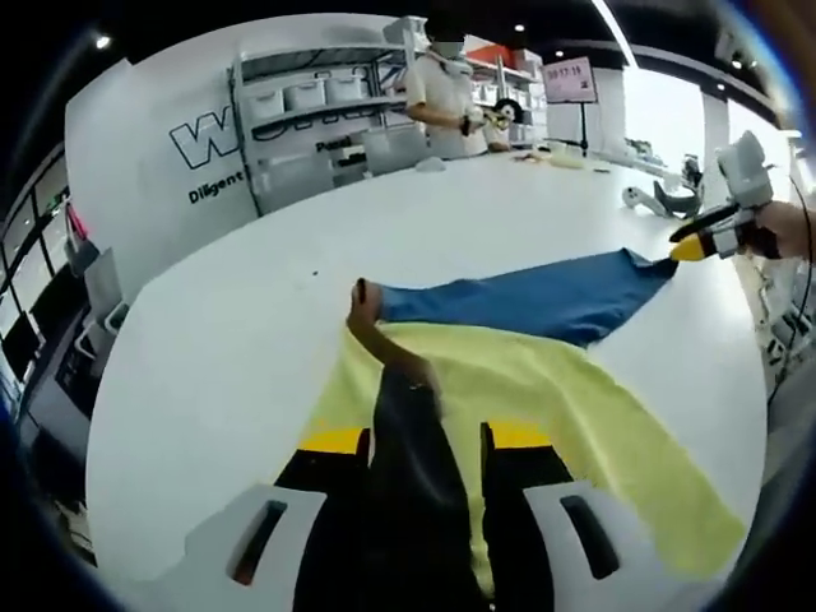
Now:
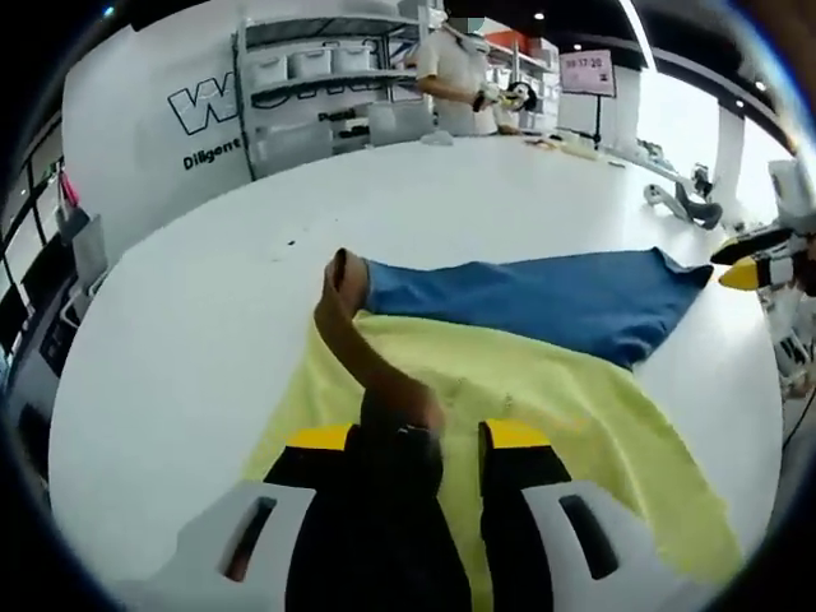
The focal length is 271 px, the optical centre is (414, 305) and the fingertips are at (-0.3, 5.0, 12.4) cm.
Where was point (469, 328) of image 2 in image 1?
[458, 327]
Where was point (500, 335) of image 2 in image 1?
[480, 330]
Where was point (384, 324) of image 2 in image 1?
[396, 329]
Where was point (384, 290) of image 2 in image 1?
[393, 305]
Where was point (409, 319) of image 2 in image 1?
[414, 324]
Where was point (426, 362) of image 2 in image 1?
[427, 352]
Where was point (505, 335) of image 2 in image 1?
[484, 330]
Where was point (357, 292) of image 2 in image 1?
[375, 308]
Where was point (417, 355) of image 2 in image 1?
[420, 347]
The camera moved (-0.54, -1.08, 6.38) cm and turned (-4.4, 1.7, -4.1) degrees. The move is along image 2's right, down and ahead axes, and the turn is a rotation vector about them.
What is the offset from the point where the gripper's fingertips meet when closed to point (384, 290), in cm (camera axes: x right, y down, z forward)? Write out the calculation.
Same point in image 1: (393, 305)
Lens distortion: small
Corrected for the turn = (393, 305) rotated by (4.4, -1.7, 4.1) degrees = (386, 282)
Disparity in y = 282 - 290 = -8 px, too small to triangulate
Depth by eye ≈ 18.6 cm
Right of the camera = (x - centre x) · depth / focal length = (384 - 414) · 18.6 / 271 = -2.1 cm
Down from the camera = (y - centre y) · depth / focal length = (290 - 305) · 18.6 / 271 = -1.0 cm
From the fingertips = (right, down, depth) - fingertips = (-2.1, -1.0, 18.6) - (-0.3, 5.0, 12.4) = (-1.8, -6.0, 6.2) cm
Between the fingers? no
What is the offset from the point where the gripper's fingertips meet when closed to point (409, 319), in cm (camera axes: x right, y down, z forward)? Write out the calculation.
Same point in image 1: (414, 324)
Lens distortion: small
Corrected for the turn = (414, 324) rotated by (4.4, -1.7, 4.1) degrees = (405, 303)
Disparity in y = 303 - 319 = -16 px
Pixels from centre = 303 - 305 = -2 px
Depth = (focal length · move down - pixels from centre · move ahead) / disparity = (271 · (-1.08) - (-2) · 6.38) / (-16) = (-292.68 - (-12.76)) / (-16) = -279.92 / (-16) = 17.5 cm
Right of the camera = (x - centre x) · depth / focal length = (409 - 414) · 17.5 / 271 = -0.3 cm
Down from the camera = (y - centre y) · depth / focal length = (319 - 305) · 17.5 / 271 = 0.9 cm
From the fingertips = (right, down, depth) - fingertips = (-0.3, 0.9, 17.5) - (-0.3, 5.0, 12.4) = (0.0, -4.1, 5.1) cm
Between the fingers? no
